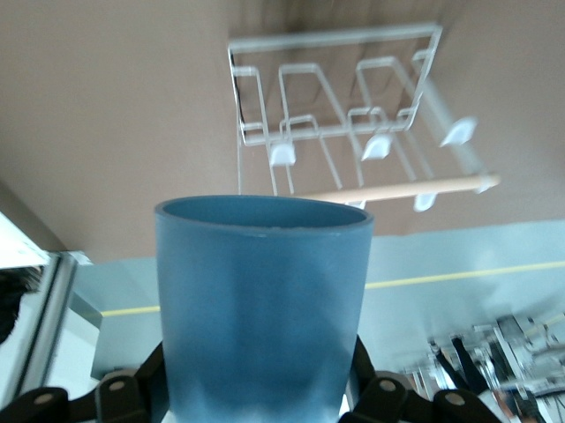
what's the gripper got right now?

It looks to be holding a blue cup between its black fingers.

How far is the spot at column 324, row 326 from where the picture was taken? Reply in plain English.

From the lens, the spot at column 324, row 326 is about 0.101m away.

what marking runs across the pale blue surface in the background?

a thin yellow stripe

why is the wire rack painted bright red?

It isn't red, the wire rack is white.

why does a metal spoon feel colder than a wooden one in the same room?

Metal conducts heat away from your hand faster than wood does.

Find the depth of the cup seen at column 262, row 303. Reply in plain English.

The estimated depth of the cup seen at column 262, row 303 from the camera is 0.093m.

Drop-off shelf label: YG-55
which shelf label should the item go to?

YG-55

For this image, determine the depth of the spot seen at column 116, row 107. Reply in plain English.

The range from the camera to the spot seen at column 116, row 107 is 0.396m.

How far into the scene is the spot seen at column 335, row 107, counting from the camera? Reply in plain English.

From where the picture was taken, the spot seen at column 335, row 107 is about 0.417m away.

